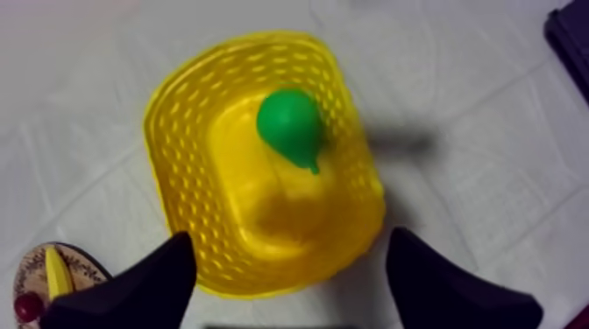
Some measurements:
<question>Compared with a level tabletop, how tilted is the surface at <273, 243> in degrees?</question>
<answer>0</answer>
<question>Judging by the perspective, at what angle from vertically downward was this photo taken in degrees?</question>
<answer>10</answer>
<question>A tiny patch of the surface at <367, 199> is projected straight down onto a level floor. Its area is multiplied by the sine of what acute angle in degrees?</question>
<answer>14</answer>
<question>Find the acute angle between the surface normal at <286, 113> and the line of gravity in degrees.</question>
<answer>3</answer>
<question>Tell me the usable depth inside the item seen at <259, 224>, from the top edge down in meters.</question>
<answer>0.098</answer>
